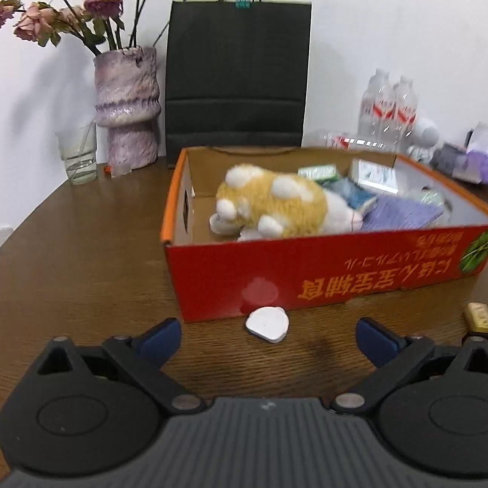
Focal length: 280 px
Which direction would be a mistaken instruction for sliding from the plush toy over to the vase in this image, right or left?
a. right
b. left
a
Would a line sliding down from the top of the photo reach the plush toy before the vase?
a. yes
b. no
b
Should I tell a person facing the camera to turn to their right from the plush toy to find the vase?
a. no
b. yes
b
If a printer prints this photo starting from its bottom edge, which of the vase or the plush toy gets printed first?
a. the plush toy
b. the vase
a
